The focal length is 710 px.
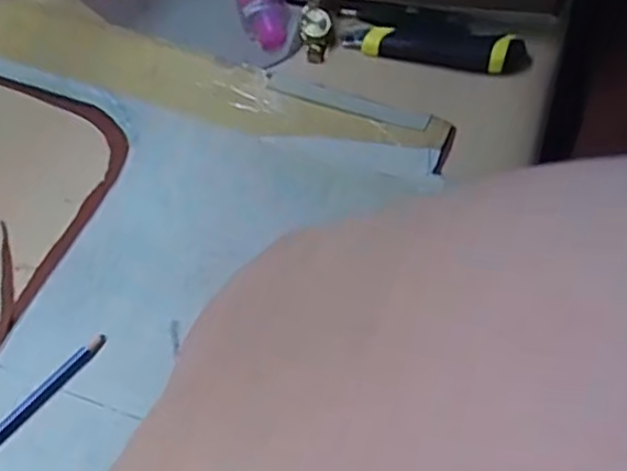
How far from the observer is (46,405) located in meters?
0.42

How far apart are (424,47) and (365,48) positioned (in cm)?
5.0

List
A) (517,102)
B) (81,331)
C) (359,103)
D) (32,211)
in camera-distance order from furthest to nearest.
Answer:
(517,102)
(359,103)
(32,211)
(81,331)

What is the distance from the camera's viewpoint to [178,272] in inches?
19.08

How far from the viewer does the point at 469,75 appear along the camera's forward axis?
0.61 metres

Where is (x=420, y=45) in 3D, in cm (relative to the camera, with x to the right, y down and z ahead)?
(9.2, -16.3, 61.3)

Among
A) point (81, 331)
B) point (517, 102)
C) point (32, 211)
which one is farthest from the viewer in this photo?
point (517, 102)

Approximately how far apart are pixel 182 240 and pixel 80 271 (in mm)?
70

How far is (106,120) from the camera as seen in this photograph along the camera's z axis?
0.56m

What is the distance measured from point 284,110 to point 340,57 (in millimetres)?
78

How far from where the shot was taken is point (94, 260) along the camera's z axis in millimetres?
482

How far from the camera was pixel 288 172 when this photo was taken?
0.53 metres

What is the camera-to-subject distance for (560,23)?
62.9 cm

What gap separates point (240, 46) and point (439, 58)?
0.569 feet

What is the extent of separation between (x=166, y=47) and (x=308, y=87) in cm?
12.5

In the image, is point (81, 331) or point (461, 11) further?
point (461, 11)

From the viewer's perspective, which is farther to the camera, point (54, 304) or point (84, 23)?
point (84, 23)

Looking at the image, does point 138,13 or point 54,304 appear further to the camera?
point 138,13

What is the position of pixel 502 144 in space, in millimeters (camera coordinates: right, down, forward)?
(186, -89, 698)

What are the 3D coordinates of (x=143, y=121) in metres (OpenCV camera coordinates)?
(-0.131, -0.087, 0.553)

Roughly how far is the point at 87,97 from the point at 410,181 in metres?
0.26

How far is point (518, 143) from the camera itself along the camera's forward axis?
2.305ft

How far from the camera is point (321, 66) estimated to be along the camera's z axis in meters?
0.61
